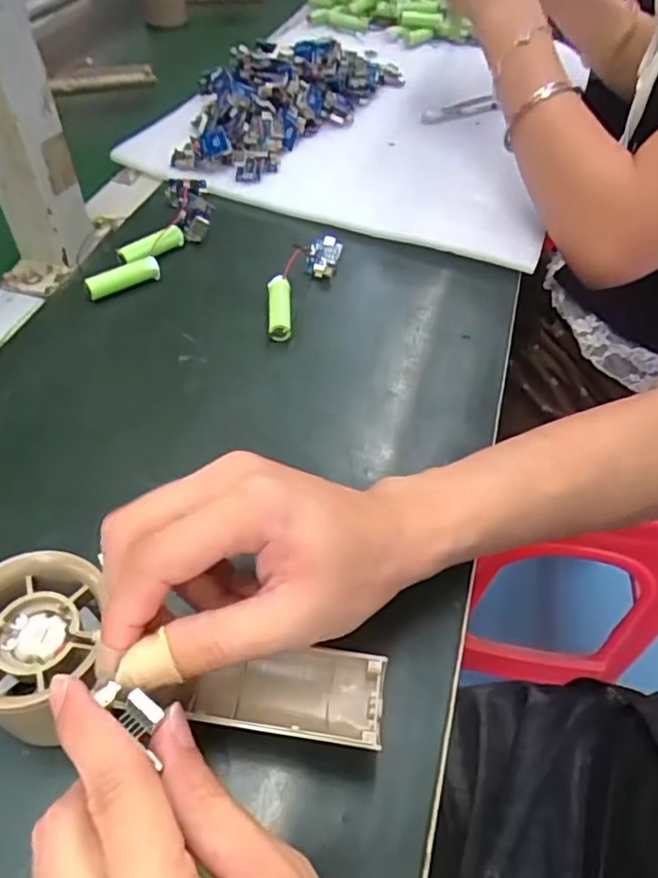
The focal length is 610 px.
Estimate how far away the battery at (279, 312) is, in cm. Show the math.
Endpoints: (279, 274), (279, 342)
Physical size ≈ 4.5 cm
Apparent size = 342 − 274 = 68 px
Depth = focal length × physical size ÷ apparent size = 610 × 4.5 ÷ 68 = 40.4 cm
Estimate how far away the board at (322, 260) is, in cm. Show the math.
Endpoints: (325, 234), (325, 279)
Physical size ≈ 3.2 cm
Apparent size = 279 − 234 = 45 px
Depth = focal length × physical size ÷ apparent size = 610 × 3.2 ÷ 45 = 43.4 cm
